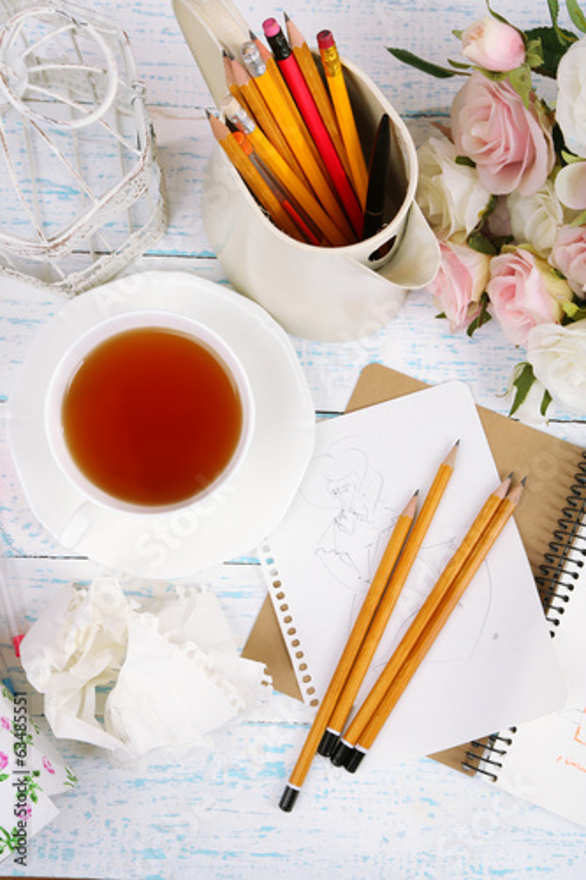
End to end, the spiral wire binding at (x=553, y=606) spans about 7.0 inches.
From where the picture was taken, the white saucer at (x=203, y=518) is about 23.6 inches away.
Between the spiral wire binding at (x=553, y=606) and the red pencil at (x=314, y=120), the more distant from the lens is the spiral wire binding.
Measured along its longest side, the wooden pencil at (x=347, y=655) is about 6.9 inches.
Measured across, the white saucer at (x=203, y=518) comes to 6.0 inches.
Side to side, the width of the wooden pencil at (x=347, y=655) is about 0.2 inches.
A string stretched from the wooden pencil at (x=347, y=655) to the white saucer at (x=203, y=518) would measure 4.1 inches.
